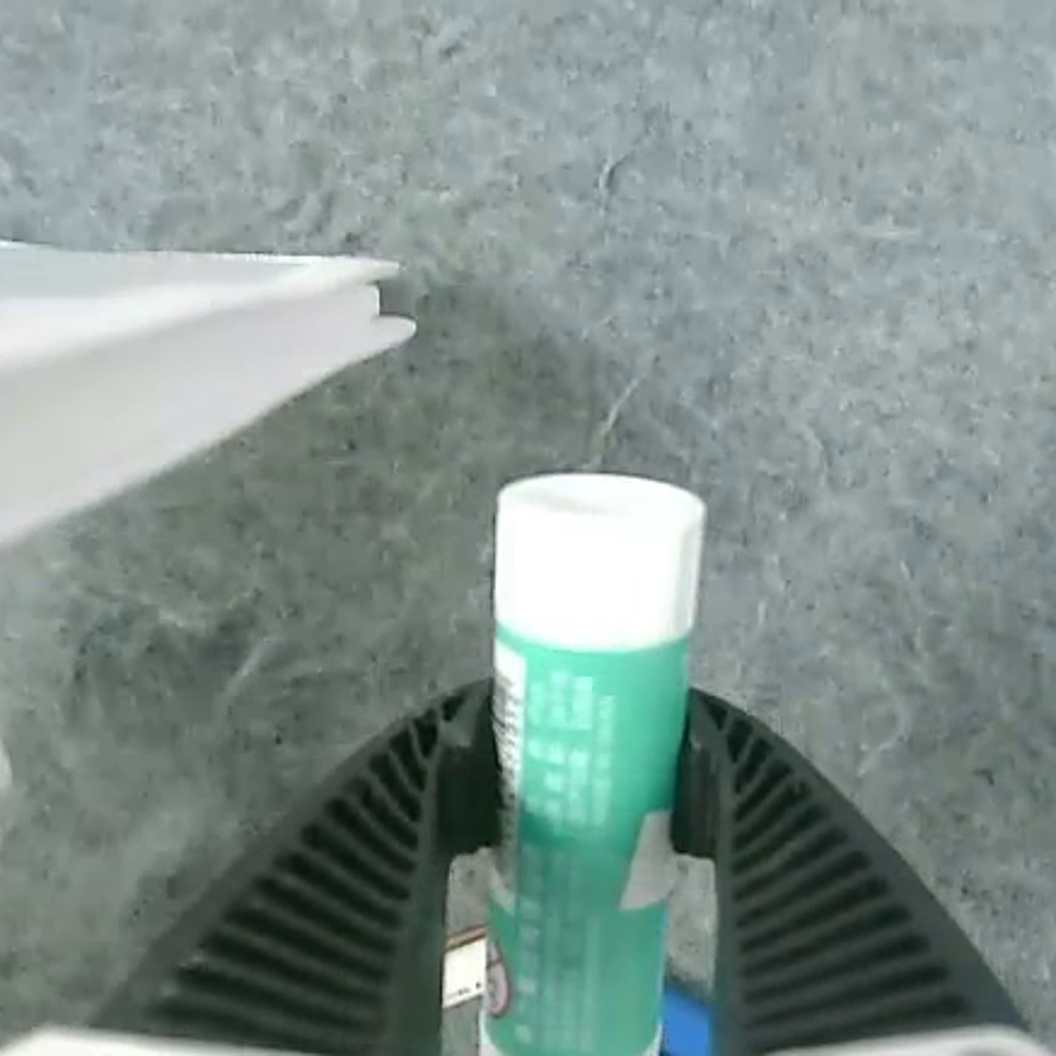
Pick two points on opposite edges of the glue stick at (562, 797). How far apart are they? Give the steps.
True span ≈ 1.9 cm
Edges: (502, 796), (669, 801)
Apparent span = √((669 - 502)² + (801 - 796)²) = 167 px
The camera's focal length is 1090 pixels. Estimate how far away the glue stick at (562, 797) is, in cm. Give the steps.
Distance from the camera = focal length · true span / apparent span = 1090 · 1.9 / 167 = 12.4 cm
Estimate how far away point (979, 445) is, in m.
0.28
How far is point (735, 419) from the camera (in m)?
0.28
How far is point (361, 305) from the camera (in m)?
0.27
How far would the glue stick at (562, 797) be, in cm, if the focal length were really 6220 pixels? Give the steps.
Distance from the camera = focal length · true span / apparent span = 6220 · 1.9 / 167 = 70.8 cm
